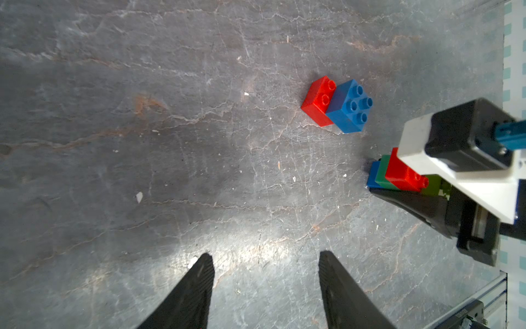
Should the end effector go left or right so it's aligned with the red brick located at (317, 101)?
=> From what I can see, right.
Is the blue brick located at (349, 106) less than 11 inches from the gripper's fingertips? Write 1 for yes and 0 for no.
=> 1
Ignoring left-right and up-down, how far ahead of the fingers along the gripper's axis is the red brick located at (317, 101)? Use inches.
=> 4.4 inches from the fingertips.
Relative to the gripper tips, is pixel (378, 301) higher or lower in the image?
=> Pixel (378, 301) is lower in the image.
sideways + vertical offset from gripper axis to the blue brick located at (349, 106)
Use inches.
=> The gripper should go 2.9 inches right and 2.2 inches up.
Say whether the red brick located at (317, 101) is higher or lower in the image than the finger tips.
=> The red brick located at (317, 101) is higher in the image.
